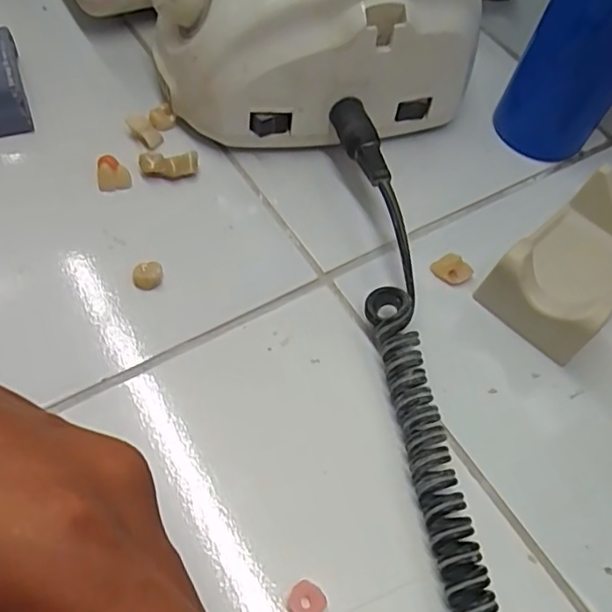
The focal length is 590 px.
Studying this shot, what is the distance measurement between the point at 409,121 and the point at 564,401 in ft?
0.487

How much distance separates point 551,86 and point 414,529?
213 millimetres

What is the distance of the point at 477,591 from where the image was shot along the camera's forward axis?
0.181 m

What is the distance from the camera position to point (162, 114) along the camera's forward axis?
0.924 feet

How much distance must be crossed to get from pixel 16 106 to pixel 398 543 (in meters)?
0.241

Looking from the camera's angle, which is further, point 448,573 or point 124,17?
point 124,17

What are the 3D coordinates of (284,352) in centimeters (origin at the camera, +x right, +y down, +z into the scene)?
(-0.9, 1.8, 23.2)

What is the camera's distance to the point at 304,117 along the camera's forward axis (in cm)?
26.6

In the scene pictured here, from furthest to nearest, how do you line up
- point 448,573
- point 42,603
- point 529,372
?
point 529,372 > point 448,573 > point 42,603

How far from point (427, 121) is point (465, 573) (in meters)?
0.206

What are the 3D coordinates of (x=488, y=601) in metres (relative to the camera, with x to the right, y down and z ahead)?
(0.055, 0.089, 0.180)

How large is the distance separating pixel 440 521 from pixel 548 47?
0.219 m

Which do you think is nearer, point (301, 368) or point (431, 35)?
point (301, 368)

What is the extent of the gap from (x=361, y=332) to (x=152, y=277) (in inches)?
3.46

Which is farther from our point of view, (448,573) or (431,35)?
(431,35)

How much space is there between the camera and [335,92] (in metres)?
0.259

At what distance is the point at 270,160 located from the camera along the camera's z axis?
28.6cm

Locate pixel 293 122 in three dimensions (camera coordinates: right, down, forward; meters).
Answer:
(-0.006, -0.084, 0.267)

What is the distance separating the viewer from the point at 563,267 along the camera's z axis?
256 millimetres

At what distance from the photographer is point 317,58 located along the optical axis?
0.247 meters

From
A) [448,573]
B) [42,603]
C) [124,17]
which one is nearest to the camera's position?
[42,603]

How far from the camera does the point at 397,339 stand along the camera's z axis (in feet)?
0.732

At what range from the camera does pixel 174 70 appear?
267 millimetres
